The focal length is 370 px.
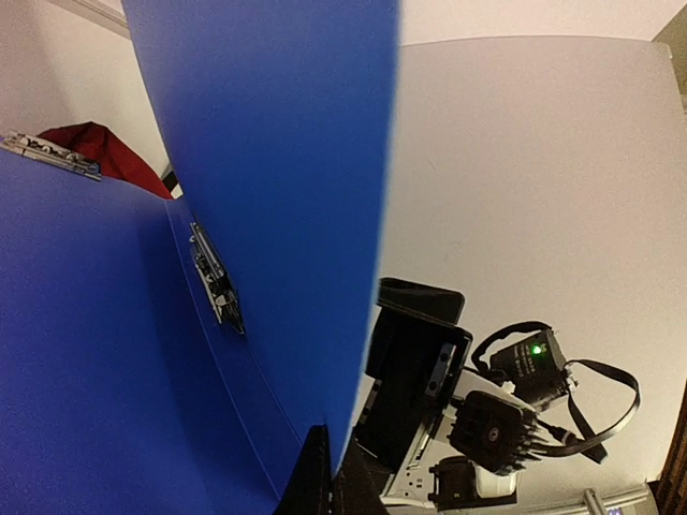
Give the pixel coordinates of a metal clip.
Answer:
(217, 284)

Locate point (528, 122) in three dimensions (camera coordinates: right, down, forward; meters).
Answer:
(0.364, -0.239, 0.591)

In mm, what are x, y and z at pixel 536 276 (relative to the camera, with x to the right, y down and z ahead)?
(375, 48, 609)

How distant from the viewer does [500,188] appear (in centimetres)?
61.6

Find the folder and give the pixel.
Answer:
[268, 161]

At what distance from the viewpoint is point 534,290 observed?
612 mm

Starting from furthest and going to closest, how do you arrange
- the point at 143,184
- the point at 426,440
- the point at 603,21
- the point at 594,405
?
the point at 594,405 > the point at 603,21 > the point at 143,184 > the point at 426,440

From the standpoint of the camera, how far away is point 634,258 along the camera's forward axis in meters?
0.546

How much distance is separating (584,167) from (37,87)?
0.837 m

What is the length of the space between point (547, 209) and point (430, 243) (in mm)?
234

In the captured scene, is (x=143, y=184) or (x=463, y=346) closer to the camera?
(x=463, y=346)

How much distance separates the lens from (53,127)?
295 millimetres

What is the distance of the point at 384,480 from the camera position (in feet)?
0.628

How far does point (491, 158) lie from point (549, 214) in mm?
151

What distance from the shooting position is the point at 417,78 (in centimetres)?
64.0

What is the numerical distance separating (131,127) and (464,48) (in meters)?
0.603

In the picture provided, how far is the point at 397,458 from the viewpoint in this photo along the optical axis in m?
0.199

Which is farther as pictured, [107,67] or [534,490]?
[534,490]

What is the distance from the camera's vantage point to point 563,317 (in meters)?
0.598

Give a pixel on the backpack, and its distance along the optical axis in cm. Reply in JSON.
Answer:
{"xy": [102, 145], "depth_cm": 30.1}
